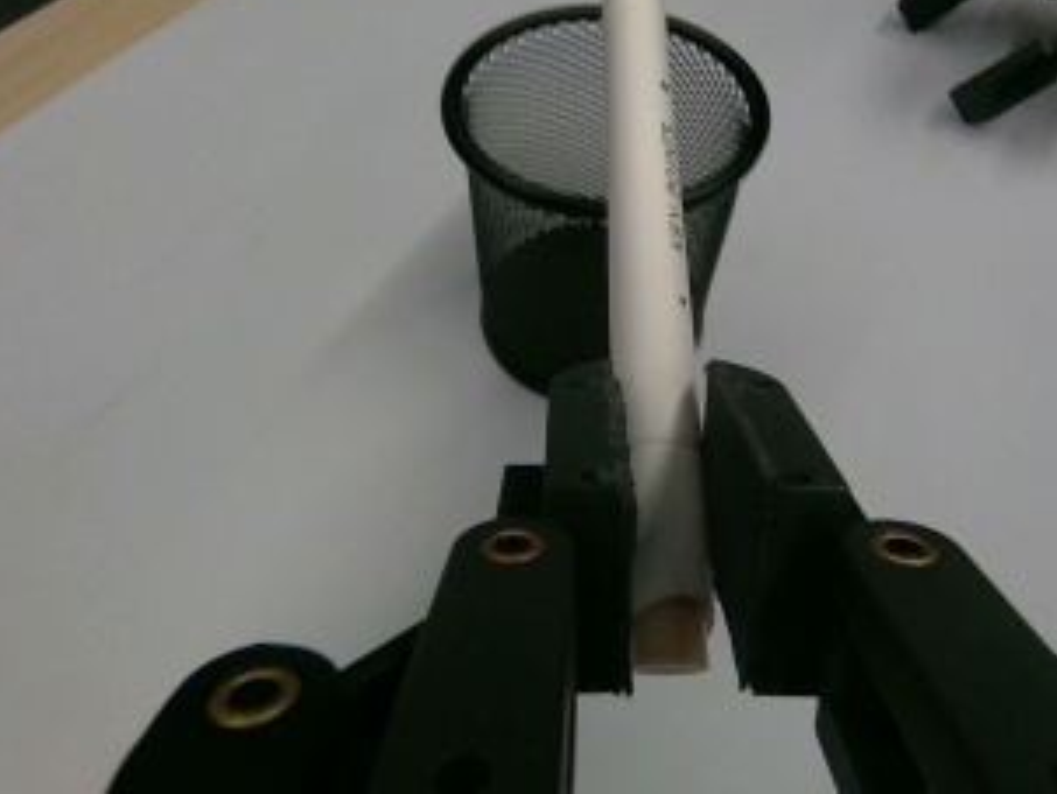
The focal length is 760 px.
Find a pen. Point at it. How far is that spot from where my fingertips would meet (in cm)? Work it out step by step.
Where the fingertips would meet: pixel (660, 425), depth ≈ 11.4 cm
Pen: pixel (649, 218), depth ≈ 14.6 cm
Ahead = object depth − fingertip depth = 14.6 − 11.4 = 3.2 cm
Right of the fingertips ≈ 0.1 cm
Down from the fingertips ≈ -3.8 cm
Total distance = √(ahead² + right² + down²) = √(3.2² + 0.1² + (-3.8)²) = 5.0 cm
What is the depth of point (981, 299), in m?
0.30
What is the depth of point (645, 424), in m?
0.11
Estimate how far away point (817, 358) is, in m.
0.29
